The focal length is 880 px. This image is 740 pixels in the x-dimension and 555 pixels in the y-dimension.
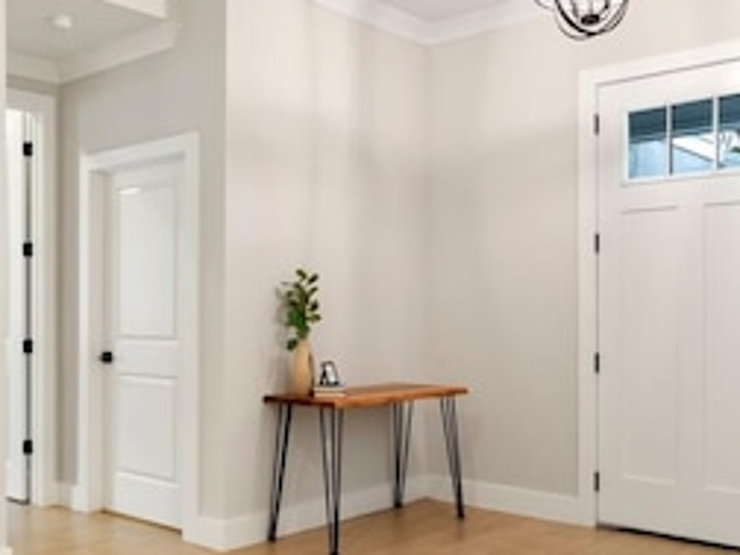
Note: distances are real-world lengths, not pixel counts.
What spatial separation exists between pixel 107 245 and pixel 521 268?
2.51 meters

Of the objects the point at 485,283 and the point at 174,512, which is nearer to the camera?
the point at 174,512

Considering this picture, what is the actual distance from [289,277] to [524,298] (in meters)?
1.56

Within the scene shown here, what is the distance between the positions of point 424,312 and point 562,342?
0.90 m

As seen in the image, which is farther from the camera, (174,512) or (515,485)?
(515,485)

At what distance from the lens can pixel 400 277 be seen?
5.80 metres

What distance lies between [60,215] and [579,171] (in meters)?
3.08

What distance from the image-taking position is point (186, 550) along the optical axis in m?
4.35

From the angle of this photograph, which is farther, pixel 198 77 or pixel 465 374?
pixel 465 374

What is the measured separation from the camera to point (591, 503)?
539 centimetres

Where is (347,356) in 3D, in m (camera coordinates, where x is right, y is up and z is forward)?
(-0.16, -0.47, 5.30)

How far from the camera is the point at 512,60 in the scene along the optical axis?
5766mm

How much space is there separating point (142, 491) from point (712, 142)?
3.56m

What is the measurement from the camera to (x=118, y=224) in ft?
16.8

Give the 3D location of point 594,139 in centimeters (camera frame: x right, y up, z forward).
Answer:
(120, 77, 547)

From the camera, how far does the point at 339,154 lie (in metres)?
5.29

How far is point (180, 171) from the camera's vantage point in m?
4.78

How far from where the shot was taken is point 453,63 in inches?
236

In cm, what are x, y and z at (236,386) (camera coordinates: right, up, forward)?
(-70, -56, 452)

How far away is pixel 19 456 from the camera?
5285 mm

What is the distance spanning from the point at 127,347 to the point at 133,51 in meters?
1.70
